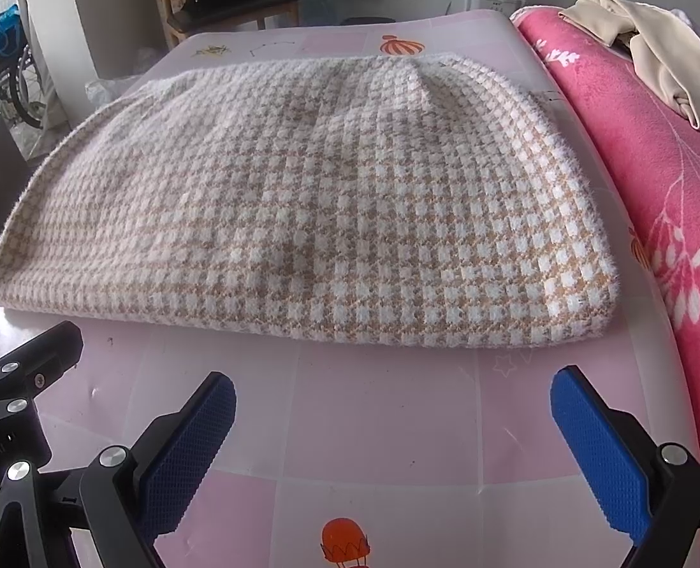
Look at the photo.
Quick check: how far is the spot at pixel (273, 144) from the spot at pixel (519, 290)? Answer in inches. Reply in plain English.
They're about 6.7 inches apart.

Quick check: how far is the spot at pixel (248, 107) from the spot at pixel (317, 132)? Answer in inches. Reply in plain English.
They're about 2.4 inches apart.

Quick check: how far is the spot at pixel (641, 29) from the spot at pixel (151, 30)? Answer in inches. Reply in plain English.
They're about 70.6 inches apart.

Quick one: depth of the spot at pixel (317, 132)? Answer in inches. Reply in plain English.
I'd say 9.7 inches.

